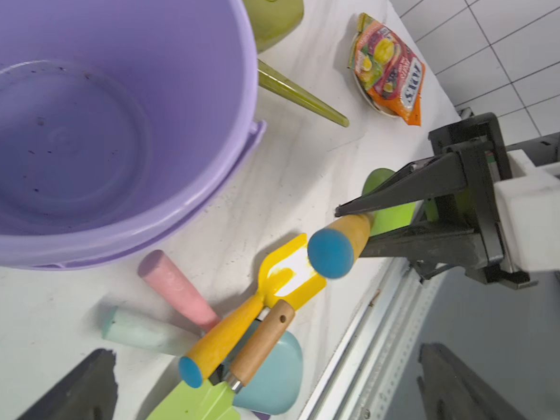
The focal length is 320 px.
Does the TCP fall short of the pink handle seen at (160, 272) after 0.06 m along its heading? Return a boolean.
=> True
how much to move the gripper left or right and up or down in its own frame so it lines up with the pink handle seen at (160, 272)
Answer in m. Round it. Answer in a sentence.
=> You'd move 0.08 m to the left and 0.09 m down.
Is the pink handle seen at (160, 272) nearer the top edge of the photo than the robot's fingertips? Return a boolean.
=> True.
